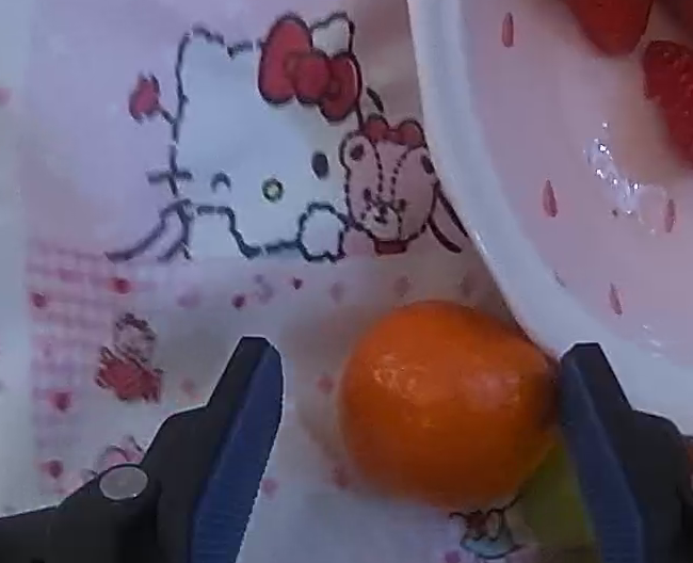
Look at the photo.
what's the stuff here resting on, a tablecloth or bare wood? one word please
tablecloth
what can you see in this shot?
there's an orange, part of a green fruit, a pale bowl with red fruit in it, a hello kitty cloth and the gripper's two jaws.
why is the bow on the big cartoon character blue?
it's not blue, it's red
At what distance from the camera does the orange at (x=442, y=414) appear?
11.5 centimetres
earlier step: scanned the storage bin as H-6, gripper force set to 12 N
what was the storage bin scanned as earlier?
the storage bin was scanned as H-6.
